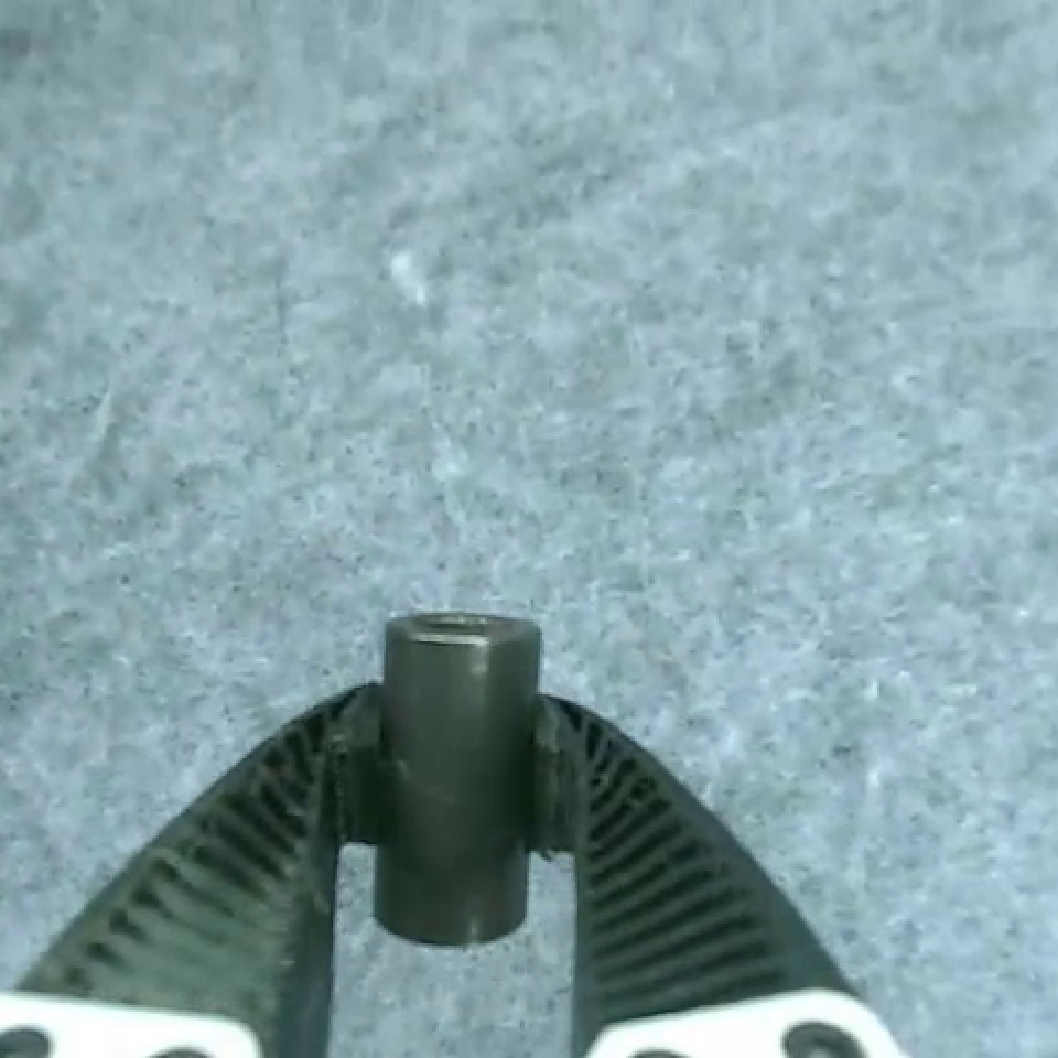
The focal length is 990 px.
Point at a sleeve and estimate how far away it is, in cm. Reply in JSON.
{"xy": [459, 792], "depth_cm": 11.3}
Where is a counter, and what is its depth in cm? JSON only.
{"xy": [779, 329], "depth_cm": 15.5}
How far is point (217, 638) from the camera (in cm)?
16.2
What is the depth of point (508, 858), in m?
0.116
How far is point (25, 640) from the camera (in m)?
0.165
